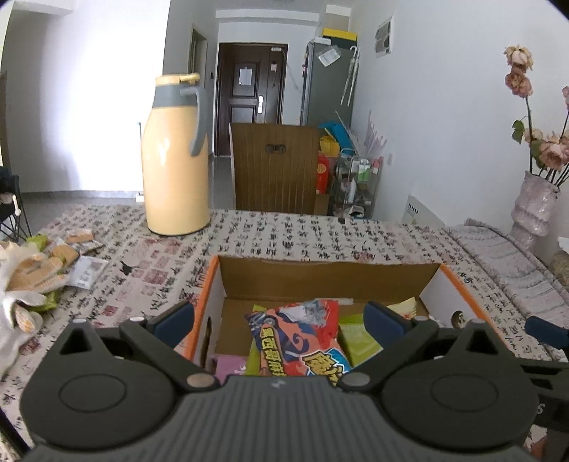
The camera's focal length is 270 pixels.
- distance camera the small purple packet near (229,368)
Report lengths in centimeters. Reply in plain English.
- The small purple packet near (229,368) appears at a camera distance of 23.6 centimeters.
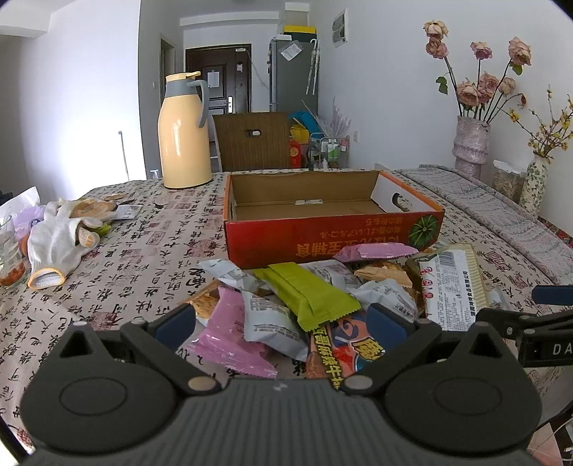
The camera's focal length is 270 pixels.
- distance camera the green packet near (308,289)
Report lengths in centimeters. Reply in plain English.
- The green packet near (308,289) appears at a camera distance of 24.0 centimeters.
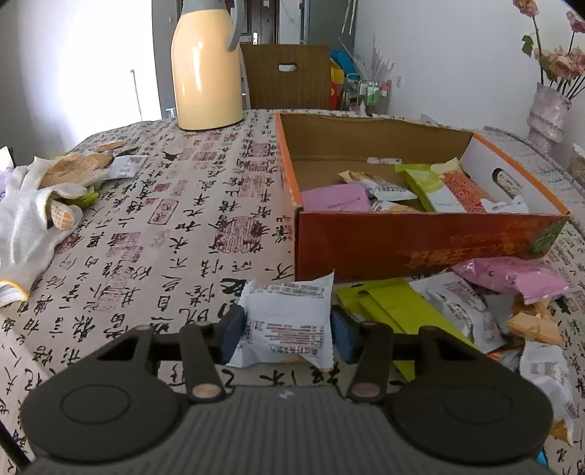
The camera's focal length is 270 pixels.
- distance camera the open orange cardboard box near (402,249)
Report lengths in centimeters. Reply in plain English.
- The open orange cardboard box near (402,249) appears at a camera distance of 18.6 centimeters.
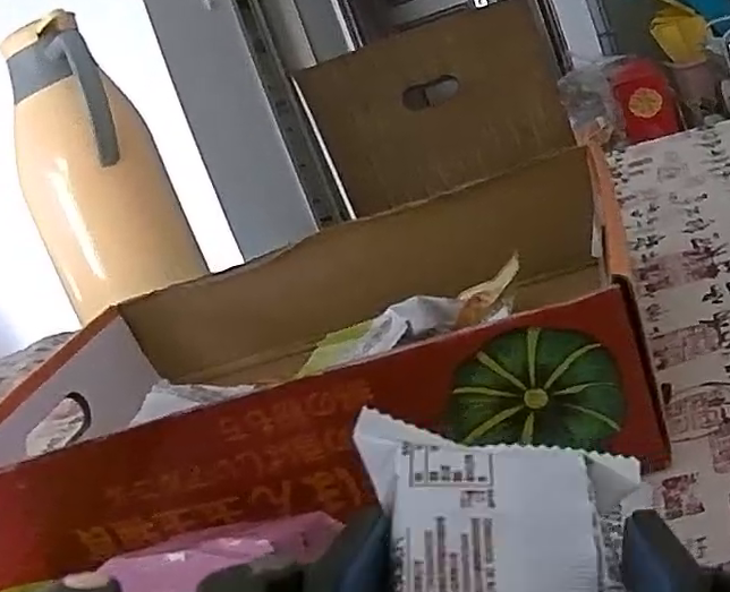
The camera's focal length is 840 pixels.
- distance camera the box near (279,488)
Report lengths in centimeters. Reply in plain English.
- The box near (279,488) appears at a camera distance of 29.9 centimeters.
